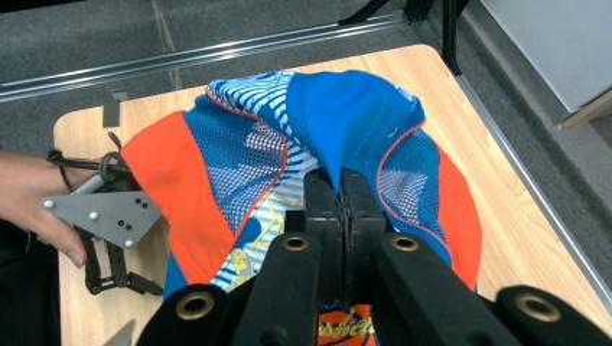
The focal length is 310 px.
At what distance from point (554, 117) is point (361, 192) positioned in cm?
155.3

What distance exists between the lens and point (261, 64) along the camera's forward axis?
1287 mm

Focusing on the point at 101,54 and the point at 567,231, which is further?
the point at 101,54

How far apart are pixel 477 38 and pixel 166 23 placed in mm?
1389

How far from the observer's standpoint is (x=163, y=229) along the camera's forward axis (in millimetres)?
371

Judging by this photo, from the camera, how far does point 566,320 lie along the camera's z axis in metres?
0.05

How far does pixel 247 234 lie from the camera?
0.423 ft

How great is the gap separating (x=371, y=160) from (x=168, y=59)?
4.263ft

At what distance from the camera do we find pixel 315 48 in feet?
4.43

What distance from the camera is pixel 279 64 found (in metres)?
1.30

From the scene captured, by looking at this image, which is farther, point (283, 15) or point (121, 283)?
point (283, 15)

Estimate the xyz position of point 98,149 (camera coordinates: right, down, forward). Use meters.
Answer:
(-0.269, -0.031, 0.407)

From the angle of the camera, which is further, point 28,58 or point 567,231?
point 28,58

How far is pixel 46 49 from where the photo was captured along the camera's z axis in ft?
3.92

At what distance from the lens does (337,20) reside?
140.6 centimetres

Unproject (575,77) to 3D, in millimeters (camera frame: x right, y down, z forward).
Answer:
(1011, -359, 1167)

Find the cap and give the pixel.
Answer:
[318, 144]

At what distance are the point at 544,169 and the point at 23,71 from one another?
1975 mm
